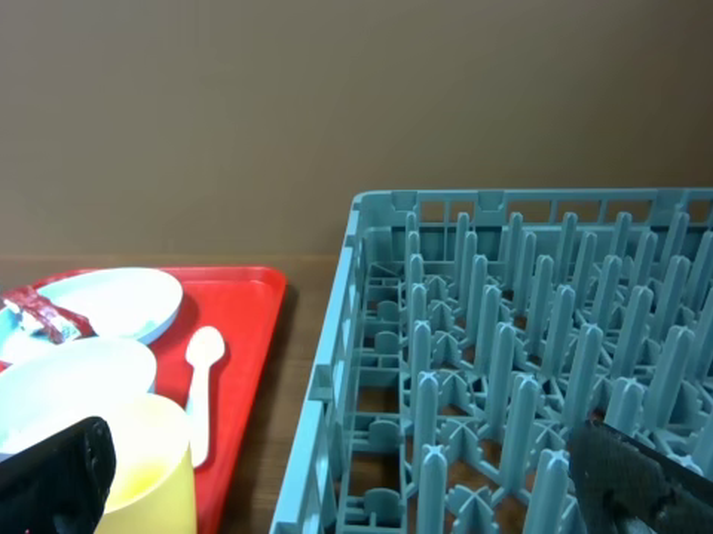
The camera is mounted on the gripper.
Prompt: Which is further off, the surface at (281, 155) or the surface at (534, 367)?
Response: The surface at (281, 155).

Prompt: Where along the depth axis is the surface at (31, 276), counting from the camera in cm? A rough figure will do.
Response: 61 centimetres.

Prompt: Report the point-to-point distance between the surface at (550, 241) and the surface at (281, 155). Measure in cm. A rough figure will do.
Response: 33 centimetres.

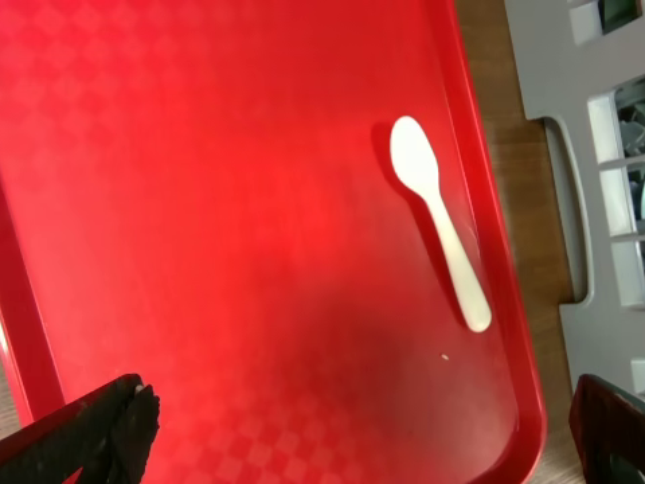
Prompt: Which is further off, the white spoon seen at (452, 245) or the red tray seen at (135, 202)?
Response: The white spoon.

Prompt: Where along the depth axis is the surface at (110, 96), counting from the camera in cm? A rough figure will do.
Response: 24 centimetres.

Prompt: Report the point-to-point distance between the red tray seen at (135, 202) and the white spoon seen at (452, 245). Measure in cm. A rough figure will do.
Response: 20 centimetres.

